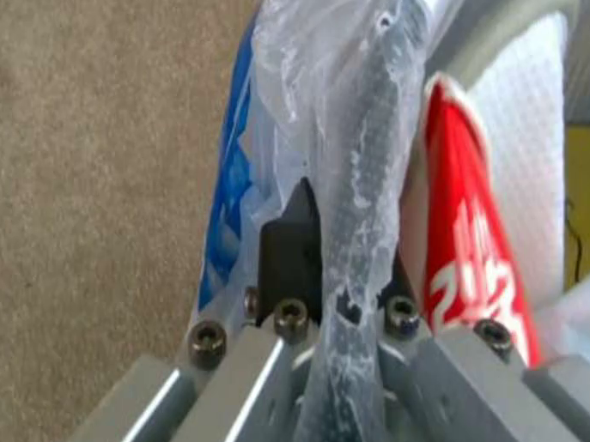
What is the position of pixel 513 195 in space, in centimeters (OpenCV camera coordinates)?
(7.1, -0.6, 13.8)

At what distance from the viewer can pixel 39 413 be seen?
32.3cm

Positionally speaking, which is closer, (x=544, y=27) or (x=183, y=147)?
(x=544, y=27)

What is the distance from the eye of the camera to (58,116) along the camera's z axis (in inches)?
16.09

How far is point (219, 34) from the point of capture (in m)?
0.488

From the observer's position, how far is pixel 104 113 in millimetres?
422

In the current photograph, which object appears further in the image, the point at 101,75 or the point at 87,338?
the point at 101,75

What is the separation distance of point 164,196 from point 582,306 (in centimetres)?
34.9

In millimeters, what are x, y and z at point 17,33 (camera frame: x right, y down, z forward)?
(-290, -148, 425)

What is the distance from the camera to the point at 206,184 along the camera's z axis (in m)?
0.425

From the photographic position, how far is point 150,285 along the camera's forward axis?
37.9cm

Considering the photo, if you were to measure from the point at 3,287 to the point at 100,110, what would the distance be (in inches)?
6.17

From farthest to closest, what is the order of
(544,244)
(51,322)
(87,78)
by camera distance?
(87,78)
(51,322)
(544,244)

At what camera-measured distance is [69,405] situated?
33.0 cm

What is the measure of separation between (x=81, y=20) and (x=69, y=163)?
0.448 ft

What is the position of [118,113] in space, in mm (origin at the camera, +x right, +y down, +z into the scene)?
(-181, -83, 427)

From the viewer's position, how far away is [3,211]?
1.199 ft

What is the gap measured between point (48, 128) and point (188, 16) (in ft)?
0.603

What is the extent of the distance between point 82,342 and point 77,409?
1.62 inches

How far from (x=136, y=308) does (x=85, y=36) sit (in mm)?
239

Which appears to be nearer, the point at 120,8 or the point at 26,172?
the point at 26,172

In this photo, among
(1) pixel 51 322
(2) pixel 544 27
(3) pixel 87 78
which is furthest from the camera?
(3) pixel 87 78

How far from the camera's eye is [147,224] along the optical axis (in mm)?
397
